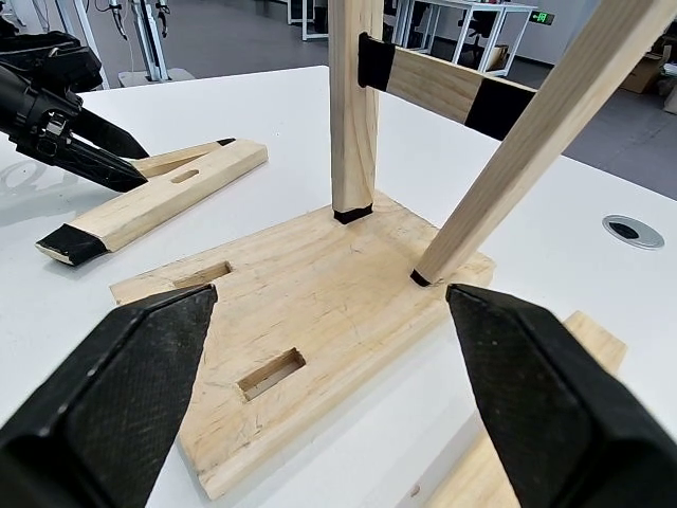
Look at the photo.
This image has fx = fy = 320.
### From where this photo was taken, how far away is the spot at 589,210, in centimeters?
roughly 36.1 cm

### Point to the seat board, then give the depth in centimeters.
318,307, 20.0 cm

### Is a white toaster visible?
no

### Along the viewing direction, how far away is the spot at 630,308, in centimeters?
roughly 25.7 cm

